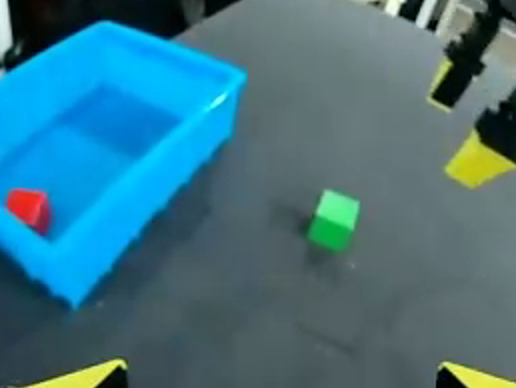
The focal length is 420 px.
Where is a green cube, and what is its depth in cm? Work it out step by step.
Location: (335, 219)
Endpoints: (324, 248), (342, 195)
Span in pixels = √((342 - 324)² + (248 - 195)²) = 56 px
Actual span ≈ 4.4 cm
Distance from the camera = focal length × actual span / span in pixels = 420 × 4.4 / 56 = 33.0 cm
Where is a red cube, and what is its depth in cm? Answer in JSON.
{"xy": [29, 207], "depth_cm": 25.4}
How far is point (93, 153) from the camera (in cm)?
34.1
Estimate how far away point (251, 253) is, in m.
0.313
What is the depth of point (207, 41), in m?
0.518
